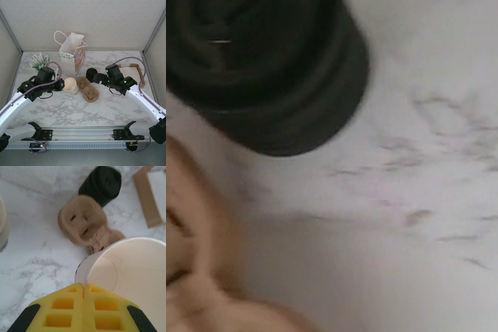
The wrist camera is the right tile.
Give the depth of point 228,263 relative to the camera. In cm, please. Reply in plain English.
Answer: From the viewpoint of this photo, point 228,263 is 25.2 centimetres away.
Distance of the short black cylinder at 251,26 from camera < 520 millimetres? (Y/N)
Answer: Y
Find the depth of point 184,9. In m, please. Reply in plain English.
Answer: Point 184,9 lies at roughly 0.243 metres from the camera.
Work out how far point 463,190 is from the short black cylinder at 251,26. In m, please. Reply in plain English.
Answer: The straight-line distance between point 463,190 and the short black cylinder at 251,26 is 0.124 metres.
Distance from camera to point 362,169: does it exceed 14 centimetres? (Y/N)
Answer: Y
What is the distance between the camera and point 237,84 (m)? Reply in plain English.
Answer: Point 237,84 has a depth from the camera of 0.240 metres.
